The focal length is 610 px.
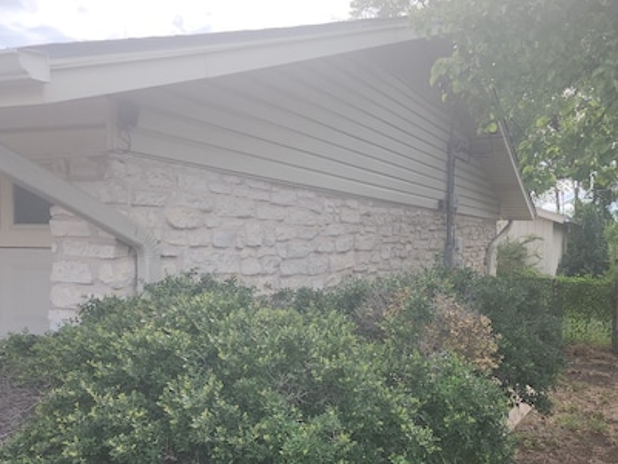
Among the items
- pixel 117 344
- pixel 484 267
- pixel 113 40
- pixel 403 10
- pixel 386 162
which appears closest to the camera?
pixel 117 344

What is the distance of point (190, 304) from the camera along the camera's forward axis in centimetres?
314

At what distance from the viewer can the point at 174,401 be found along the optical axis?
2.30 meters

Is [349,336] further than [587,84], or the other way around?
[587,84]

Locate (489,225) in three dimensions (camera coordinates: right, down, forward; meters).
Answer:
(3.76, -0.12, 12.42)

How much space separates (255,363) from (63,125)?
2.36 m

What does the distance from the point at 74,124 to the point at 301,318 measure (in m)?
1.99

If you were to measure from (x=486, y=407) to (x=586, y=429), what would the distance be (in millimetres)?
3512

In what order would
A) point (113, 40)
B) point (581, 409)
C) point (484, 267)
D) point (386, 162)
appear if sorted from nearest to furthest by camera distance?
point (113, 40) → point (581, 409) → point (386, 162) → point (484, 267)

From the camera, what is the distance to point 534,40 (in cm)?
519

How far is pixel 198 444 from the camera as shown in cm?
229

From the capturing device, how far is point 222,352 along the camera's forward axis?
2.59 metres

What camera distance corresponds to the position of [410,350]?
351cm

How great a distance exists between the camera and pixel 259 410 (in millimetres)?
2399

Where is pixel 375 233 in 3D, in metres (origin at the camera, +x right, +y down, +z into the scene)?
(0.85, 0.03, 7.67)

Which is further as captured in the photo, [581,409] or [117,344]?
[581,409]

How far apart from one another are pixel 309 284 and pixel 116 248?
249 cm

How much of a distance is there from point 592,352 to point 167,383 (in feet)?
29.5

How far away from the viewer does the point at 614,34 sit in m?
5.00

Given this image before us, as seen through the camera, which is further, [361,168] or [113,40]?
[361,168]

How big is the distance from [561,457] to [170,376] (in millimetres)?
3737

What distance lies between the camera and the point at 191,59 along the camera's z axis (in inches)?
152

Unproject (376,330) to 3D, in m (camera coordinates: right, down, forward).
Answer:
(0.50, 0.73, 4.39)
